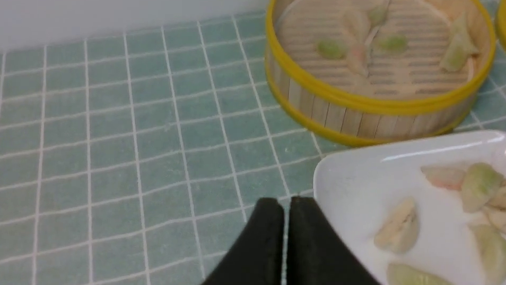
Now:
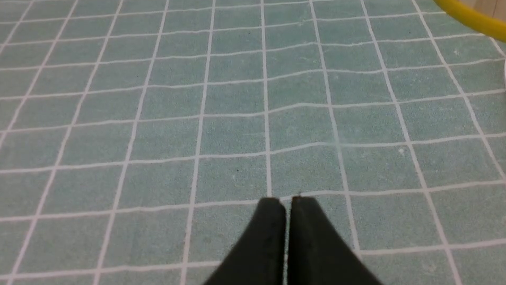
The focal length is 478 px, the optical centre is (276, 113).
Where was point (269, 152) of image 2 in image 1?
[148, 270]
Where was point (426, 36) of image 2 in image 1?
[265, 134]
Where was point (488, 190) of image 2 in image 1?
hidden
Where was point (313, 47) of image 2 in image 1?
[178, 156]
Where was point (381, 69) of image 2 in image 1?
[232, 173]
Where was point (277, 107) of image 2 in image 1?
[152, 225]
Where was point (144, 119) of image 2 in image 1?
[41, 252]
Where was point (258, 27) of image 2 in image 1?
[130, 134]
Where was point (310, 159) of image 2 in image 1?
[180, 274]
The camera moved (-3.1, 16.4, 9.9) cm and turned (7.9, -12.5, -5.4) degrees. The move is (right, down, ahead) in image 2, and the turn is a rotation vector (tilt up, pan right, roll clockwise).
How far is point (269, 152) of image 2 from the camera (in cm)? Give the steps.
Same point in image 1: (148, 270)
Lens distortion: small
Without the rotation = (148, 270) rotated by (-7.9, 12.5, 5.4) degrees = (234, 331)
Parallax in y = 331 - 152 = 179 px
Pixels from centre = 331 - 113 = 218 px
Depth = (focal length · move down - pixels from centre · move ahead) / parallax = (478 · 16.4 - 218 · 9.9) / 179 = (7839.2 - 2158.2) / 179 = 5681 / 179 = 31.7 cm
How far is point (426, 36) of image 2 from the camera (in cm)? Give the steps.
Same point in image 1: (265, 134)
Lens distortion: small
Without the rotation = (265, 134) rotated by (-7.9, 12.5, 5.4) degrees = (366, 206)
Parallax in y = 206 - 36 = 170 px
Pixels from centre = 206 - 113 = 93 px
Depth = (focal length · move down - pixels from centre · move ahead) / parallax = (478 · 16.4 - 93 · 9.9) / 170 = (7839.2 - 920.7) / 170 = 6918.5 / 170 = 40.7 cm
